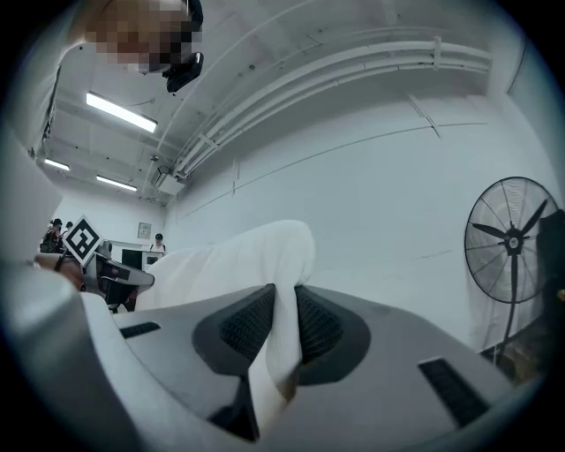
(1) Distance from camera to the spot at pixel (173, 149) minus distance to the spot at pixel (302, 115): what is it? (Unit: metres) Digits only.
Solution: 0.83
(2) Say which is more distant from the camera: the spot at pixel (261, 140) or the spot at pixel (196, 202).
Solution: spot at pixel (196, 202)
(3) what is distance of the spot at pixel (341, 131) to the camera
(Unit: metres) Digits only.
Solution: 1.21
(4) Depth to the spot at pixel (213, 225), please. (Unit: metres) Digits only.
Solution: 2.08
(5) Estimate depth: the spot at pixel (403, 194). (Unit: metres) Digits only.
Solution: 0.83
(6) how far the spot at pixel (196, 202) from the spot at pixel (261, 140)
(Unit: metres) Digits only.
Solution: 1.98
